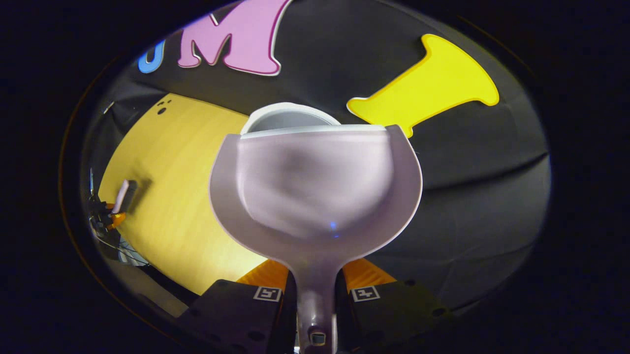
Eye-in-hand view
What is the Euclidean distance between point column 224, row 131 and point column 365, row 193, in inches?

19.9 in.

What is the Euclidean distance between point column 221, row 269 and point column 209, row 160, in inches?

15.1 in.

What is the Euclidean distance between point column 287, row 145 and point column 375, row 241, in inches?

5.5 in.

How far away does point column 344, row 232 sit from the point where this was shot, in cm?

14.7 cm.

